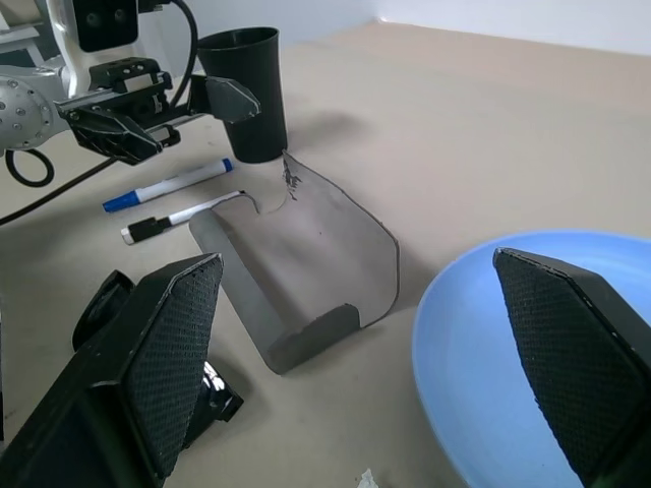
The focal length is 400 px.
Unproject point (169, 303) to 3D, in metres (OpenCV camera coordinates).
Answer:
(-0.027, 0.011, 0.071)

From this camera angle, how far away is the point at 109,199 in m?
0.408

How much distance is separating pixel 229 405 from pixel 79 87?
9.48 inches

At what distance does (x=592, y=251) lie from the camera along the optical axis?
9.85 inches

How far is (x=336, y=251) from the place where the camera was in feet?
0.988

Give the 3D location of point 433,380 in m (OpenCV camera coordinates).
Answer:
(0.053, 0.066, 0.193)

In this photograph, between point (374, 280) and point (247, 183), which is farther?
point (247, 183)

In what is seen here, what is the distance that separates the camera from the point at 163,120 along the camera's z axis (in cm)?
30.1

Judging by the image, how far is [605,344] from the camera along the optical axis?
0.064 m

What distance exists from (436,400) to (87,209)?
0.370 meters

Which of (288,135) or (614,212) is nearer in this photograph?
(614,212)

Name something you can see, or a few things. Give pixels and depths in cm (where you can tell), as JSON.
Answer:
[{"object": "black-capped marker", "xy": [182, 217]}, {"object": "blue-capped marker", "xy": [168, 186], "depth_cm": 40.3}]

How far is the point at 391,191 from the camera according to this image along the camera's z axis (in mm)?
359

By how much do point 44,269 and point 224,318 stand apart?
17.9 cm

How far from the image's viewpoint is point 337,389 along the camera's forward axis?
0.212m

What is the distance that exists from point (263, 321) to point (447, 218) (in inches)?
6.74

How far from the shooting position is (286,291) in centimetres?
27.2

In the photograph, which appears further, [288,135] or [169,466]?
[288,135]
